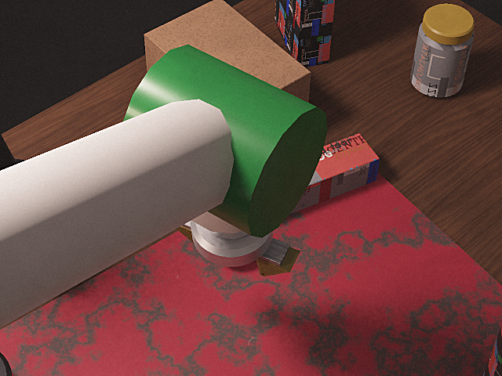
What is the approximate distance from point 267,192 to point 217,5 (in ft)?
1.60

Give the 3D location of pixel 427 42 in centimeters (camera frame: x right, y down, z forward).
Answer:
(19.4, -15.9, 111.4)

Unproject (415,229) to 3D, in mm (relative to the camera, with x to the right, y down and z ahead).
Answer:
(168, 43, 1039)

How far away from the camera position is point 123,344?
94.4 centimetres

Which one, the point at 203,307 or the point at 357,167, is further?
the point at 357,167

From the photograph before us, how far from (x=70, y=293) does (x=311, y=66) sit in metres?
0.41

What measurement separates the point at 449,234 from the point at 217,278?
243mm

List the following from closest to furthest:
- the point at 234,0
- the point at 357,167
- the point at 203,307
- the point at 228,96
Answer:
the point at 228,96, the point at 203,307, the point at 357,167, the point at 234,0

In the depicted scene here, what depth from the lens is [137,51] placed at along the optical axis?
242.1 cm

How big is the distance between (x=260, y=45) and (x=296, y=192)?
0.38m

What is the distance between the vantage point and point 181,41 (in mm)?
1096

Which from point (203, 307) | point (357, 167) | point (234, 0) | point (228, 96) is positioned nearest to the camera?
point (228, 96)

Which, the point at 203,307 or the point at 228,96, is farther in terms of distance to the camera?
the point at 203,307

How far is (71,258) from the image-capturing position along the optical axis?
21.97 inches

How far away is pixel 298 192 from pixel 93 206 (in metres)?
0.22

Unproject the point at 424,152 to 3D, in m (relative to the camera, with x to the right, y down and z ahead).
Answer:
(0.190, -0.039, 1.112)

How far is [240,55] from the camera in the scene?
108.4 cm

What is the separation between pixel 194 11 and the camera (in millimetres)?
1130

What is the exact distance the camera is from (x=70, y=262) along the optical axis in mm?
558

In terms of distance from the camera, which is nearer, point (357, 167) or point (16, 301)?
point (16, 301)

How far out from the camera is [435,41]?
1106 mm

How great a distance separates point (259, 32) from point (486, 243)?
0.33 meters

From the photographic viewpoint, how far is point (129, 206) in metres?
0.59
